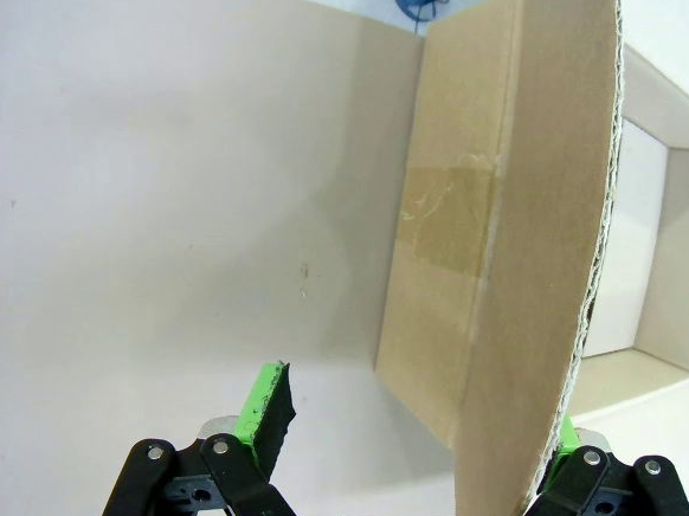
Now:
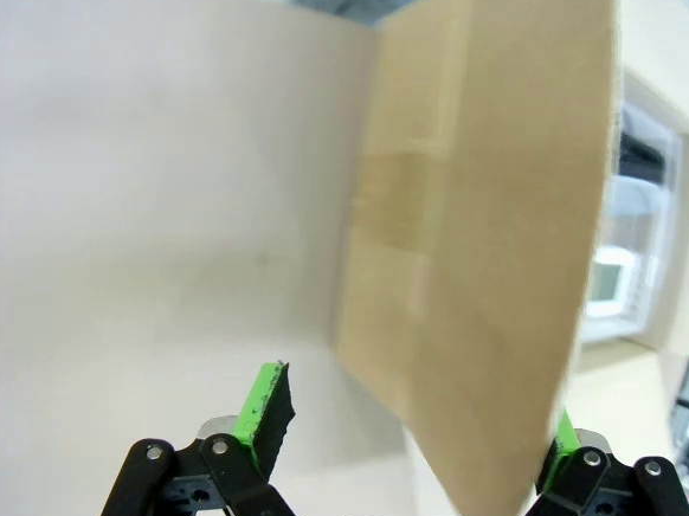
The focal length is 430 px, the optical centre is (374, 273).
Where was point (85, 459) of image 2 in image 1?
[110, 474]
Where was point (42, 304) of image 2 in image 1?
[69, 314]
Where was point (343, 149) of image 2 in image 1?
[394, 161]
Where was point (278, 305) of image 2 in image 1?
[322, 322]
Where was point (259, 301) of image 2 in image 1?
[302, 317]
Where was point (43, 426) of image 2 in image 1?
[66, 439]
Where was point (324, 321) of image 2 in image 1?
[369, 339]
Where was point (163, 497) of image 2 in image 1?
on the gripper
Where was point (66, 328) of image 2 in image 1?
[95, 340]
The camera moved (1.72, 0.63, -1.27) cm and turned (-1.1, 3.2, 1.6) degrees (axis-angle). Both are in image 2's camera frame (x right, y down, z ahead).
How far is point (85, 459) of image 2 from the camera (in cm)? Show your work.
Same point in image 1: (110, 474)
Lens distortion: too large to triangulate
Estimated depth ≈ 24.7 cm
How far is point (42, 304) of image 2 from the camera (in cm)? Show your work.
Same point in image 1: (69, 314)
Lens distortion: too large to triangulate
Estimated depth ≈ 21.7 cm
